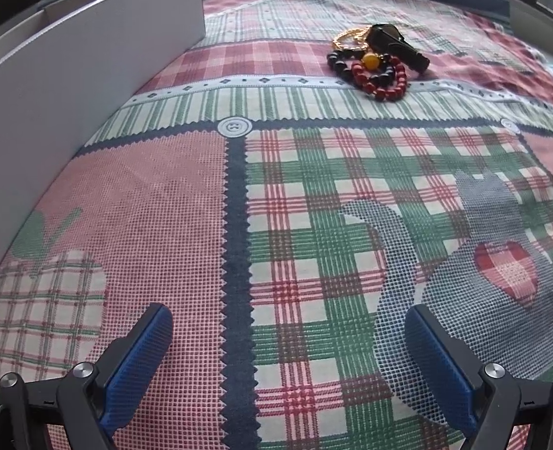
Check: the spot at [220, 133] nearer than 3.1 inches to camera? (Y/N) N.
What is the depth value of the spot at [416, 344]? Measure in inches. Around 3.8 inches.
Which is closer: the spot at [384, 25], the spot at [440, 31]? Closer: the spot at [384, 25]
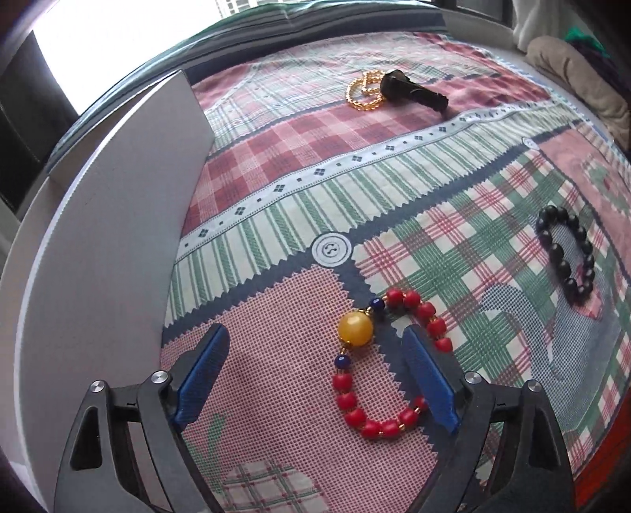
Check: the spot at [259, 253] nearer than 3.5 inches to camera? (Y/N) N.
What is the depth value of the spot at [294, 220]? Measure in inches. Around 6.2 inches.
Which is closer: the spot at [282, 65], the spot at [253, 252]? Closer: the spot at [253, 252]
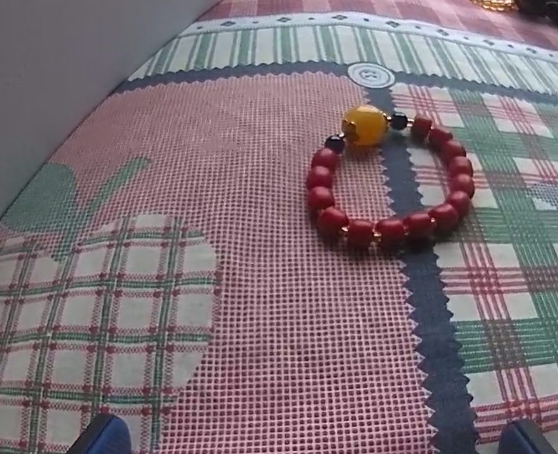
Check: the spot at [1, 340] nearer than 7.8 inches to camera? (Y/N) Y.
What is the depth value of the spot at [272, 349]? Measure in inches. Around 4.7 inches.
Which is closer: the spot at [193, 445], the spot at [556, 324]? Closer: the spot at [193, 445]
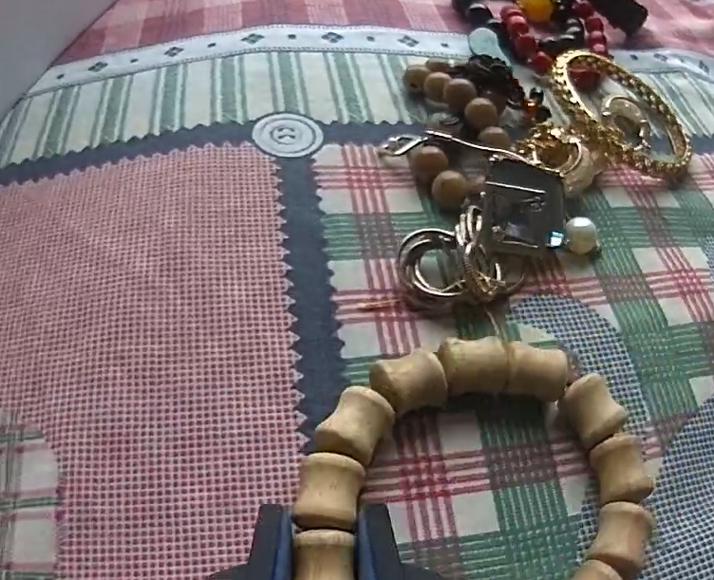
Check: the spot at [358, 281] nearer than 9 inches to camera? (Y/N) Y.
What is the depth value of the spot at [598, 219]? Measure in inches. Around 7.4 inches.
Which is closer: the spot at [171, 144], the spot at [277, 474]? Closer: the spot at [277, 474]
